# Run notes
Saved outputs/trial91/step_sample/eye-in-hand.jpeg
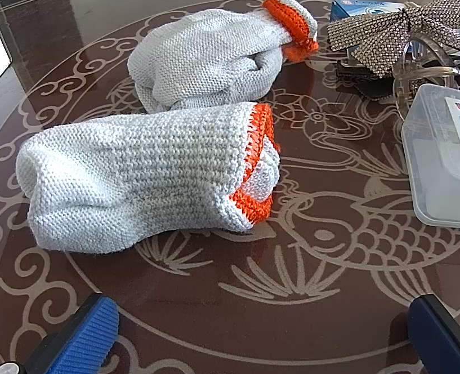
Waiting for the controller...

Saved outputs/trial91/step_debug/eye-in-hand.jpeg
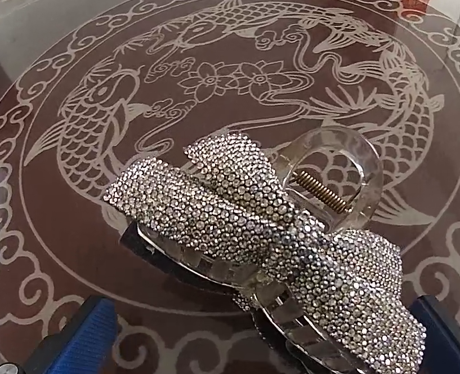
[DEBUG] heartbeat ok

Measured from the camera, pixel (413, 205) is 14.7 centimeters away.
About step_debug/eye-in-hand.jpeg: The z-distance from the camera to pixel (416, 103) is 18.1 centimeters.
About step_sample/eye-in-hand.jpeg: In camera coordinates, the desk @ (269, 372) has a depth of 11.2 centimeters.
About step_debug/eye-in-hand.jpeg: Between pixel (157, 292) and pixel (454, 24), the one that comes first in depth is pixel (157, 292).
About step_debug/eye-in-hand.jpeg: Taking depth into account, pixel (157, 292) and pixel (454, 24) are 30.5 centimeters apart.
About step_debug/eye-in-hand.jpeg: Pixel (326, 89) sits 19.5 centimeters from the camera.
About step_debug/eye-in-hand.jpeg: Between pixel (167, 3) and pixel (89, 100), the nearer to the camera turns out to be pixel (89, 100).
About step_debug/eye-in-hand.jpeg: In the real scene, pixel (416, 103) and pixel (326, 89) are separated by 5.6 centimeters, point to point.
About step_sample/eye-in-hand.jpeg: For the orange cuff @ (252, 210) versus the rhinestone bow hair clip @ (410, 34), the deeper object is the rhinestone bow hair clip.
